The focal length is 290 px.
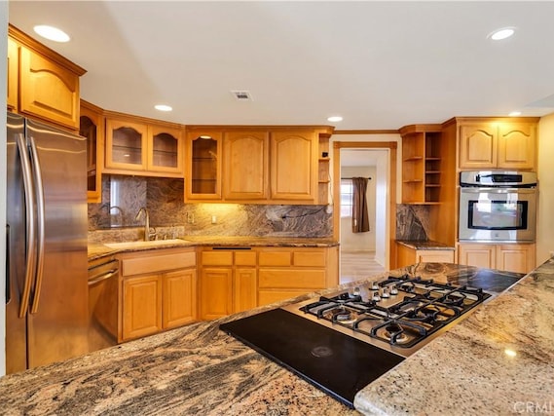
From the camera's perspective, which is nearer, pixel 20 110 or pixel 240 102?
pixel 20 110

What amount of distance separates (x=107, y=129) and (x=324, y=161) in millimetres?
2504

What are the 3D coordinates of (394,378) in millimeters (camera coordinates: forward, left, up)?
(518, -215, -311)

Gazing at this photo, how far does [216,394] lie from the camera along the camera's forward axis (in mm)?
637

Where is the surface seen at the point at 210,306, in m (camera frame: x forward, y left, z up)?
(3.32, 0.74, -1.11)

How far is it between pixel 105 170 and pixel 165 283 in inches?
52.0

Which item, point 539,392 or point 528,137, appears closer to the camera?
point 539,392

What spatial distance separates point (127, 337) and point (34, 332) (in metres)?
1.42

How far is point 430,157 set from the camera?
3.68 m

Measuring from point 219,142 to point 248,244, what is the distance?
1323 mm

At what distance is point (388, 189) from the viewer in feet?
13.0

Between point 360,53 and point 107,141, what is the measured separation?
2.70m

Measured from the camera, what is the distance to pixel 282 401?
61 centimetres

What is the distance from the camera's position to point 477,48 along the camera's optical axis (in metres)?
1.69

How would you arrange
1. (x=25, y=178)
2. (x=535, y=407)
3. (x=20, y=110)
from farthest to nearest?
(x=20, y=110)
(x=25, y=178)
(x=535, y=407)

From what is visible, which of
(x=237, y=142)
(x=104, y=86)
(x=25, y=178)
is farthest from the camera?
(x=237, y=142)

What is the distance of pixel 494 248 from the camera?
3.10 metres

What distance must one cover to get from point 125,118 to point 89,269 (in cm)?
175

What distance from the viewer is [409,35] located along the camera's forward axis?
1.58 metres

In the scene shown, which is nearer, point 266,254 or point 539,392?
point 539,392

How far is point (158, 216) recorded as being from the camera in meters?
3.80

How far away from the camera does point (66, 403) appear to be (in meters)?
0.62

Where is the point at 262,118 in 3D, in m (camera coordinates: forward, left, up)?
(3.27, 0.16, 1.01)
